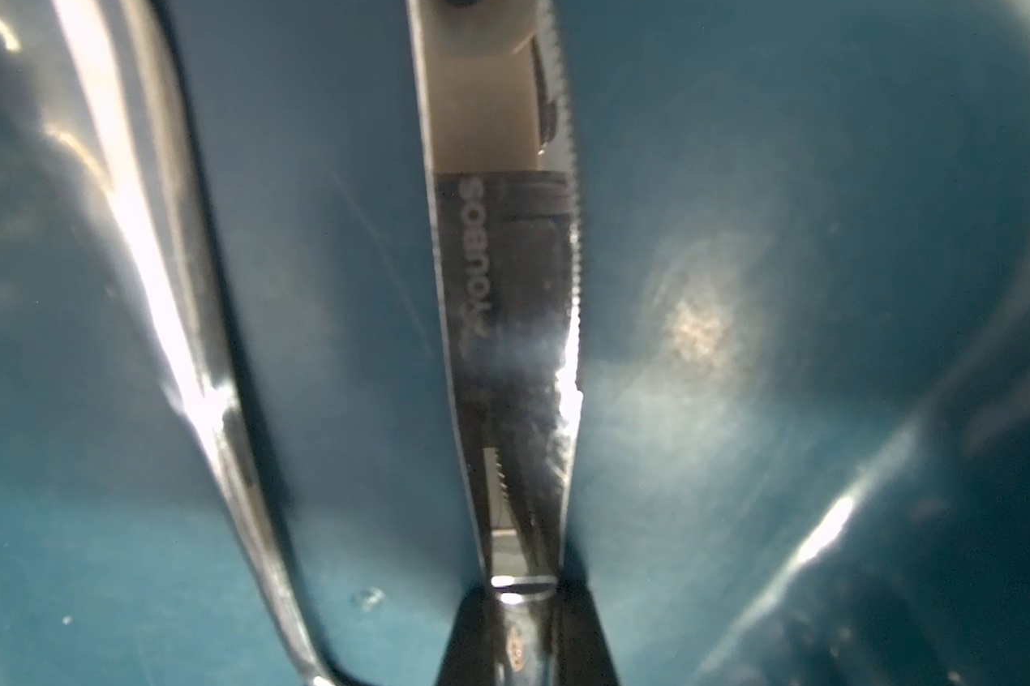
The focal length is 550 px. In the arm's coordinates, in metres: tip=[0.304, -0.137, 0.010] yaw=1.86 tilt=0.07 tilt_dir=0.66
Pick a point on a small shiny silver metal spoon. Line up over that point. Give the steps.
Small shiny silver metal spoon: at (57, 24)
Where the gripper would land: (506, 626)
Error right in the image ≈ -0.039 m
Error up in the image ≈ 0.088 m
Image right, in the arm's axes = (cos(yaw), sin(yaw)) = (cos(1.86), sin(1.86)) = (-0.285, 0.958)
Image up, in the arm's axes = (-sin(yaw), cos(yaw)) = (-0.958, -0.285)
Move = error right · image right + error up · image up = -0.039 · (-0.285, 0.958) + 0.088 · (-0.958, -0.285) = (-0.073, -0.062) m
Goal = tip + move = (0.304, -0.137) + (-0.073, -0.062) = (0.231, -0.199) m
Distance to move = √((-0.073)² + (-0.062)²) = 0.096 m
Lined up already (within 0.02 m)? 0.096 ≥ 0.02, so no
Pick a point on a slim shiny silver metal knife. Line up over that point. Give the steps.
Slim shiny silver metal knife: at (527, 271)
Where the gripper would land: (506, 626)
Error right in the image ≈ 0.003 m
Error up in the image ≈ 0.065 m
Image right, in the arm's axes = (cos(yaw), sin(yaw)) = (cos(1.86), sin(1.86)) = (-0.285, 0.958)
Image up, in the arm's axes = (-sin(yaw), cos(yaw)) = (-0.958, -0.285)
Move = error right · image right + error up · image up = 0.003 · (-0.285, 0.958) + 0.065 · (-0.958, -0.285) = (-0.063, -0.016) m
Goal = tip + move = (0.304, -0.137) + (-0.063, -0.016) = (0.241, -0.153) m
Distance to move = √((-0.063)² + (-0.016)²) = 0.065 m
Lined up already (within 0.02 m)? 0.065 ≥ 0.02, so no
